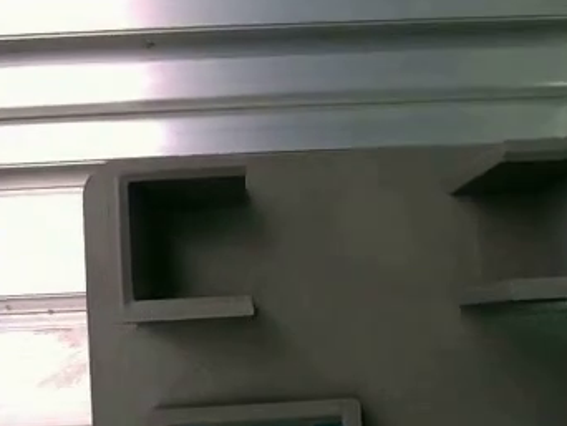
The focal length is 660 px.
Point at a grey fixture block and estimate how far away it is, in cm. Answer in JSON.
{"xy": [163, 206], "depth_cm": 18.5}
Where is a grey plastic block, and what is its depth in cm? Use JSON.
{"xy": [552, 206], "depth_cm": 18.5}
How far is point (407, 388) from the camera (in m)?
0.191
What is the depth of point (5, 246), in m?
0.199
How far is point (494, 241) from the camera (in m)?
0.192
